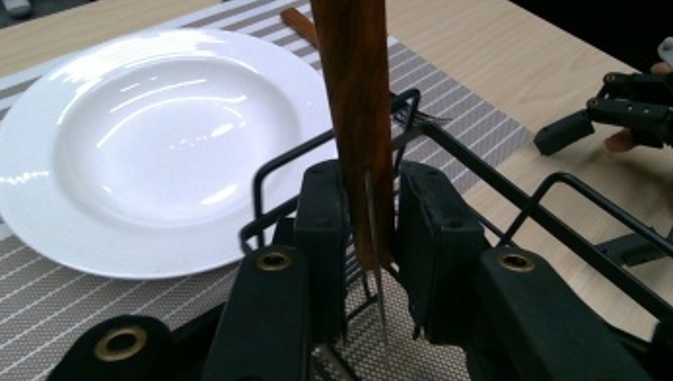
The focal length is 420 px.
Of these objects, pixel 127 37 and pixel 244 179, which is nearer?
pixel 244 179

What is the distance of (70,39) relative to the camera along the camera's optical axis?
0.362 meters

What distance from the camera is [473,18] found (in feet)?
1.425

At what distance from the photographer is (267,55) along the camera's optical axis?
1.039 ft

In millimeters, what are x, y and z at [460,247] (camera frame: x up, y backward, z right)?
(-10, -76, 22)

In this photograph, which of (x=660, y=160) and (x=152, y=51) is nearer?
(x=152, y=51)

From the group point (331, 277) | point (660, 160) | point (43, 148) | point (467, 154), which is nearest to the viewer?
point (331, 277)

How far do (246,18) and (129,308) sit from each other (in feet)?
0.935

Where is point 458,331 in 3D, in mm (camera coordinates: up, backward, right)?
(-27, -82, 23)

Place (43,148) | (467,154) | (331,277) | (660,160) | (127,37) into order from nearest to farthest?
(331,277) → (467,154) → (43,148) → (127,37) → (660,160)

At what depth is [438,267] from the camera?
0.077 m

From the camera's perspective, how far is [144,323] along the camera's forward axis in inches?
2.42

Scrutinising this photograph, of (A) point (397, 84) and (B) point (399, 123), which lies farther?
(A) point (397, 84)

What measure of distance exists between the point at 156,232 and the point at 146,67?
13.8cm

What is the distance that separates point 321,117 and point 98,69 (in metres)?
0.163

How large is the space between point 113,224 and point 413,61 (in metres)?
0.279

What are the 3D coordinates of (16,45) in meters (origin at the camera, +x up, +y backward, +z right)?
(0.123, -0.351, -0.272)

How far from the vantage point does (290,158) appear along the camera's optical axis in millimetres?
94

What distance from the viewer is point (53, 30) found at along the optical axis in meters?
0.368

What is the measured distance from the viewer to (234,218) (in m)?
0.246

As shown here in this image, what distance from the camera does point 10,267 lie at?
0.238 meters

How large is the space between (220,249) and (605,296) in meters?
0.228

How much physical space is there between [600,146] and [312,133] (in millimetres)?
235
